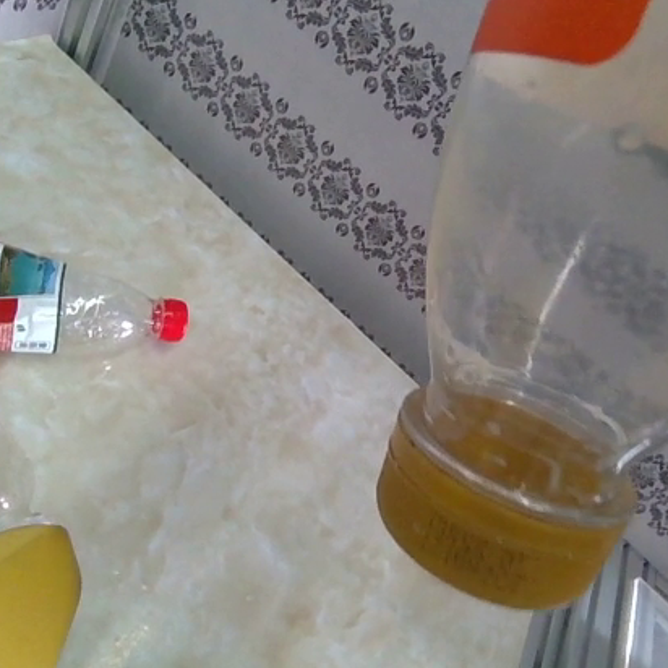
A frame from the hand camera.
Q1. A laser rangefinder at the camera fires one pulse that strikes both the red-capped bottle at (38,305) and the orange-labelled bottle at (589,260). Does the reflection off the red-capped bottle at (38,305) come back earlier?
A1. No.

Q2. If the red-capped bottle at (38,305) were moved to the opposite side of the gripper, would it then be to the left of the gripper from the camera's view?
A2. No.

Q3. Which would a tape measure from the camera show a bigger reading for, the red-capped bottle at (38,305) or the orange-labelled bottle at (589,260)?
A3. The red-capped bottle.

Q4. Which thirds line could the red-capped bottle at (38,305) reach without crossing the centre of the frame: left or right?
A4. Left.

